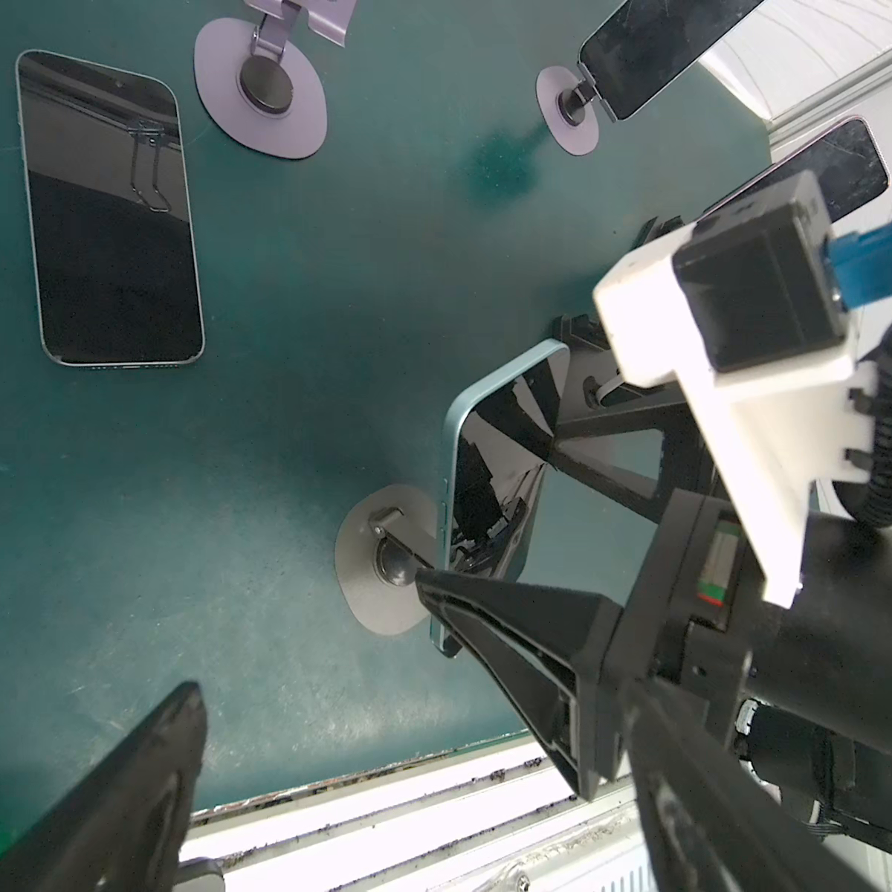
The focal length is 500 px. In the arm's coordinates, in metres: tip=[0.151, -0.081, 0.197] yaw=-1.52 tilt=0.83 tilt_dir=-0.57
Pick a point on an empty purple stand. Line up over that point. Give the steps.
Empty purple stand: pixel (263, 94)
Going straight down, the gripper lands at: (200, 596)
Gap right in the image ≈ 0.016 m
Gap up in the image ≈ 0.279 m
Image right, in the arm's axes = (cos(yaw), sin(yaw)) = (cos(-1.52), sin(-1.52)) = (0.051, -0.999)
Image up, in the arm's axes = (-sin(yaw), cos(yaw)) = (0.999, 0.051)
Move = gap right * image right + gap up * image up = 0.016 * (0.051, -0.999) + 0.279 * (0.999, 0.051) = (0.280, -0.002) m
New position = tip + move = (0.151, -0.081) + (0.280, -0.002) = (0.431, -0.083) m
Length of the move = sqrt(0.280^2 + (-0.002)^2) = 0.280 m
Lined up before the move (within 0.02 m)? 0.280 >= 0.02, so no
